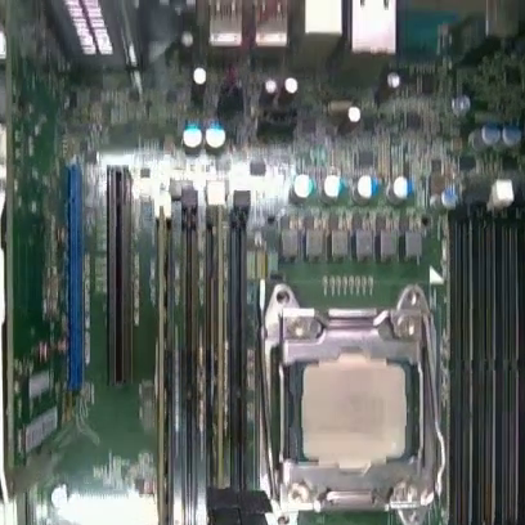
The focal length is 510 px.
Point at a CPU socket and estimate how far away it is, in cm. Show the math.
Position in the image: (353, 434)
Opposite edges: (352, 309), (352, 510)
Size in the image = 510 - 309 = 201 px
Actual size: about 8.4 cm
Distance from the camera = focal length * actual size / size in the image = 510 * 8.4 / 201 = 21.3 cm
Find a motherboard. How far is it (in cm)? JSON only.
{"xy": [95, 296], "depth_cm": 21.3}
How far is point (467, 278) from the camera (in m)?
0.215
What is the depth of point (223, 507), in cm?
14.0
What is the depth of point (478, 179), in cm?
21.7
